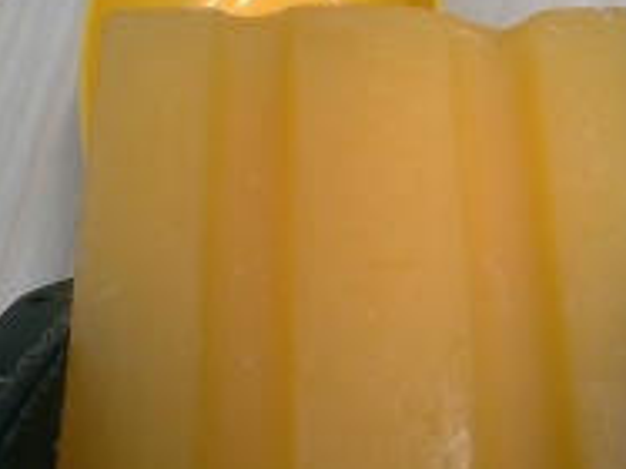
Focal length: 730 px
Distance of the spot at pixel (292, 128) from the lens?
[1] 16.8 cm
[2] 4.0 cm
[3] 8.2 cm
[3]
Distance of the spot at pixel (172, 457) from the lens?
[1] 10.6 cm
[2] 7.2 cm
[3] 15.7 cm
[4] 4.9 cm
[2]
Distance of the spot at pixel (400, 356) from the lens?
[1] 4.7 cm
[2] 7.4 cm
[2]
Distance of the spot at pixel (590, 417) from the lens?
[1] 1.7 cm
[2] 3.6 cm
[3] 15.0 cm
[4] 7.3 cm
[4]
